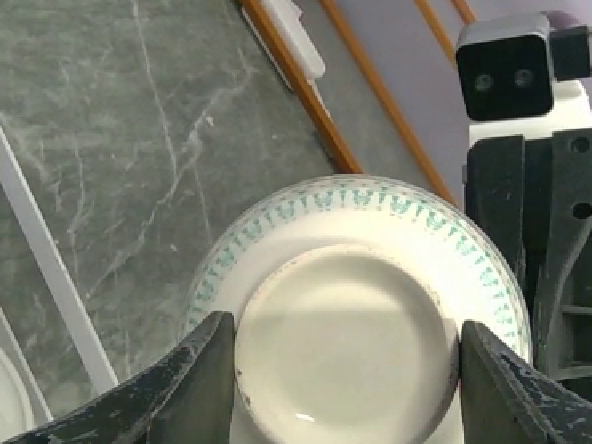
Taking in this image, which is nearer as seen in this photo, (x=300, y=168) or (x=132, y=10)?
(x=132, y=10)

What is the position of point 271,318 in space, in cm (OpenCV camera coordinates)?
(-0.6, 2.3, 15.1)

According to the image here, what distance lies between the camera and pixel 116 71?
0.492 meters

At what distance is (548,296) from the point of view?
8.37 inches

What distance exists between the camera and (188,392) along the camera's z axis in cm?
10.0

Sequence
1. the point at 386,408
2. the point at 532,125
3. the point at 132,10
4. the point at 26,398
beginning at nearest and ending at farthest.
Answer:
the point at 386,408, the point at 26,398, the point at 532,125, the point at 132,10

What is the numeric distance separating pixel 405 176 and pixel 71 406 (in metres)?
0.503

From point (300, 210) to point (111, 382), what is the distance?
0.409 feet

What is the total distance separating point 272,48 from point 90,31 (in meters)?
0.204

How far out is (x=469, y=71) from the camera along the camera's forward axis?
0.947 feet

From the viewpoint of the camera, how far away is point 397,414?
0.145 meters

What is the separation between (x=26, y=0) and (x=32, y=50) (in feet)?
0.145

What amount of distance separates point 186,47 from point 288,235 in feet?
1.450

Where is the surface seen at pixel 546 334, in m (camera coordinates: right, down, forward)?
(0.086, 0.039, 0.206)

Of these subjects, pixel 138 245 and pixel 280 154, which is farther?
pixel 280 154

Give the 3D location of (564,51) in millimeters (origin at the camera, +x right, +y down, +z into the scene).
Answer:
(120, -77, 274)

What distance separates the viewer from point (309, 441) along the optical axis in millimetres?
144

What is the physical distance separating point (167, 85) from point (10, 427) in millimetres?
349

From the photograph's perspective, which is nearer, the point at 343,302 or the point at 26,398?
the point at 343,302

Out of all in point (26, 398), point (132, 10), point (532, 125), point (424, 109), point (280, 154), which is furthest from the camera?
point (424, 109)

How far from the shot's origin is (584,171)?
0.802ft

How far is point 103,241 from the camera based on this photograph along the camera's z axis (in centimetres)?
41.1

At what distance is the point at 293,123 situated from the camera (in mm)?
637
